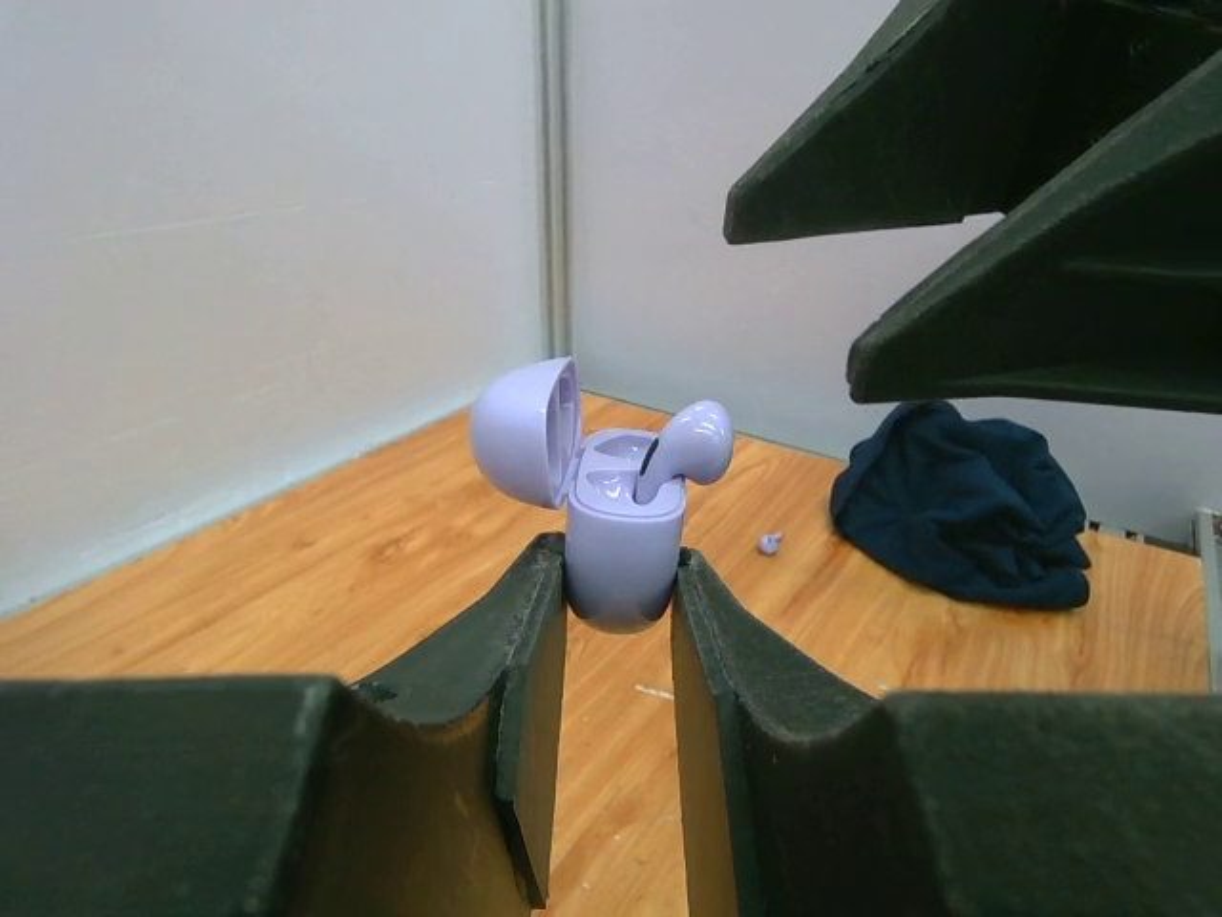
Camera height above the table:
337 mm
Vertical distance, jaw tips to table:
253 mm
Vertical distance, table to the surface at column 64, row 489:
60 mm
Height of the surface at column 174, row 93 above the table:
328 mm
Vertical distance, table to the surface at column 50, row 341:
169 mm
